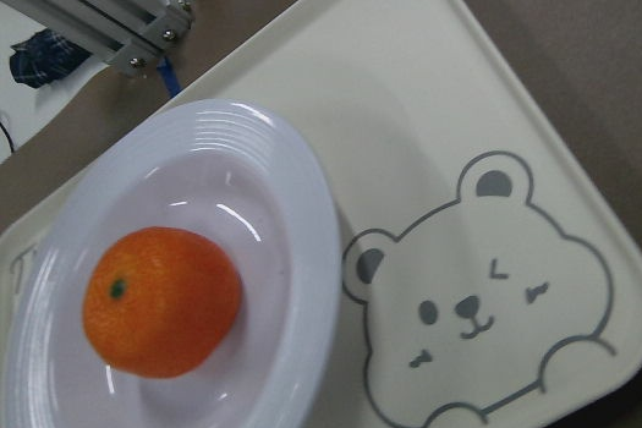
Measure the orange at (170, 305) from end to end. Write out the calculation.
Actual size ≈ 6.5 cm
Edge pixels: (90, 280), (231, 324)
Apparent size = √((231 - 90)² + (324 - 280)²) = 148 px
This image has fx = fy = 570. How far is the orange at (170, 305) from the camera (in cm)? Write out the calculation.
Distance from the camera = focal length · actual size / apparent size = 570 · 6.5 / 148 = 25.0 cm
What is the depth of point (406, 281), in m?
0.258
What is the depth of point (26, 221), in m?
0.378
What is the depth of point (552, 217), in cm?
24.3
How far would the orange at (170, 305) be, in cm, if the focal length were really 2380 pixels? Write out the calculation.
Distance from the camera = focal length · actual size / apparent size = 2380 · 6.5 / 148 = 104.5 cm
